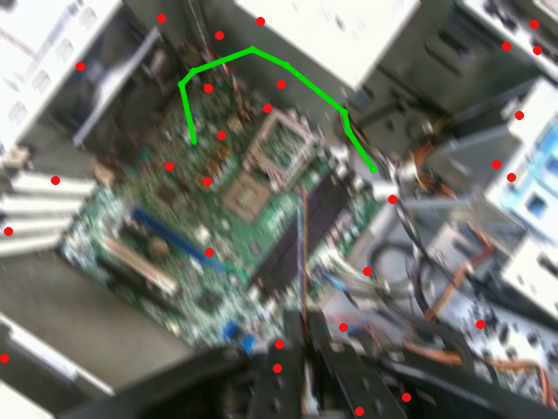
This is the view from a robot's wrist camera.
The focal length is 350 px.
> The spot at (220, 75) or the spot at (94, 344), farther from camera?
The spot at (220, 75)
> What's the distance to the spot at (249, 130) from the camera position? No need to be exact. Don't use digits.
Thirty-five centimetres
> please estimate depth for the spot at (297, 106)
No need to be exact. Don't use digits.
Thirty-one centimetres
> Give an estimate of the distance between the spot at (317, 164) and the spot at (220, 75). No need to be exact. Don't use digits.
Fourteen centimetres
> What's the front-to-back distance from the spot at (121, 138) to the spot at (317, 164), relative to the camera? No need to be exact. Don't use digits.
Ten centimetres
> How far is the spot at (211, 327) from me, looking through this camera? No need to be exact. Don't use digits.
Thirty-six centimetres
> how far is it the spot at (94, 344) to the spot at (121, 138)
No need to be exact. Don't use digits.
Sixteen centimetres
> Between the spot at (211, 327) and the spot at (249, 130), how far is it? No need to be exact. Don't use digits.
Twenty-one centimetres
